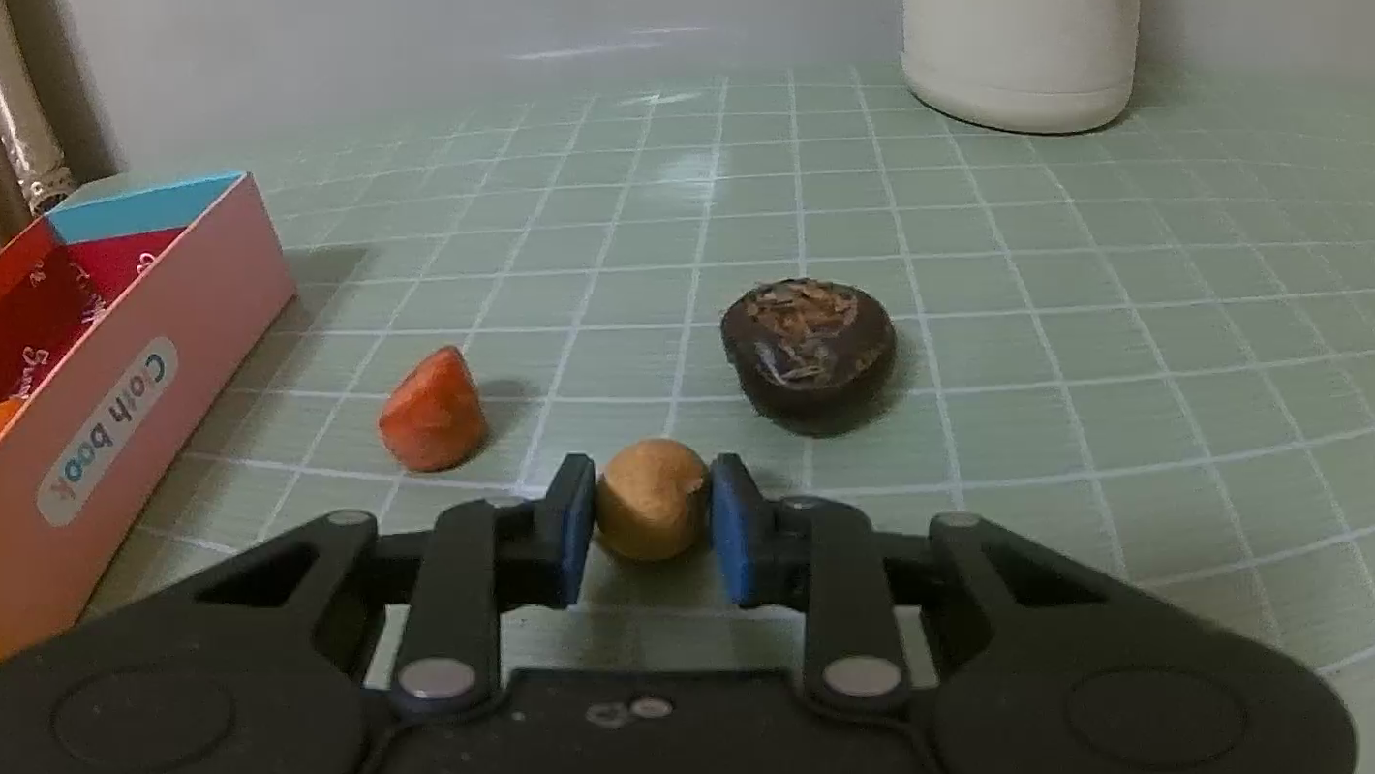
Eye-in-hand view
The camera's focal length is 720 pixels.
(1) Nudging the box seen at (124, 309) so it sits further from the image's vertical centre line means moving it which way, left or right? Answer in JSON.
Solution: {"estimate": "left"}
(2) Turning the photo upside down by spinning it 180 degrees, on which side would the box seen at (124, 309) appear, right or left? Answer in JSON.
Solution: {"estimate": "right"}
